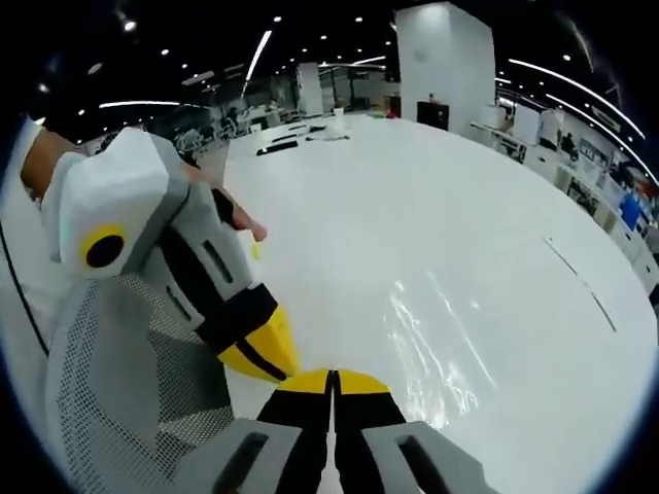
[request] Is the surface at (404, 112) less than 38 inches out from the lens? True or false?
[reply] False.
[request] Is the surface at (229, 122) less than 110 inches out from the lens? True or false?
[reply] False.
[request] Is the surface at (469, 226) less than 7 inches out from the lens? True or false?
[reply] False.
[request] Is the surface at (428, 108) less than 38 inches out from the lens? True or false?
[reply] False.
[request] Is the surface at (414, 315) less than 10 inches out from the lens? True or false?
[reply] True.
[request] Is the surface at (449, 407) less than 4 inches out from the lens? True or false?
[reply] False.
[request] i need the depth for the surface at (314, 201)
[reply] 16.1 inches.
